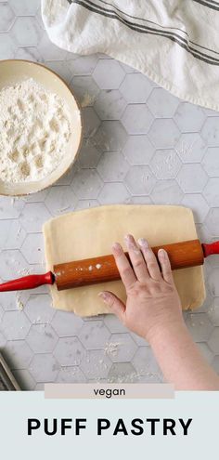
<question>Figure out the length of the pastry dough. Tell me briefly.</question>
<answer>About 0.26 m, I think.</answer>
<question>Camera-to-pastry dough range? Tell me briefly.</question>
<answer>Depth: 1.65 m.</answer>
